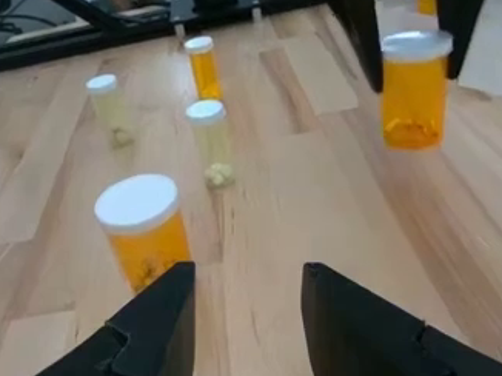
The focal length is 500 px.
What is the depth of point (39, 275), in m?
0.333
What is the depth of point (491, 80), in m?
0.402
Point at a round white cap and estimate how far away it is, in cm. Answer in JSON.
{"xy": [414, 45], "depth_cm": 29.5}
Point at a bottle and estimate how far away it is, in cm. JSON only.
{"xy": [205, 113], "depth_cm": 34.1}
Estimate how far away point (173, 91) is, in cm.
53.7
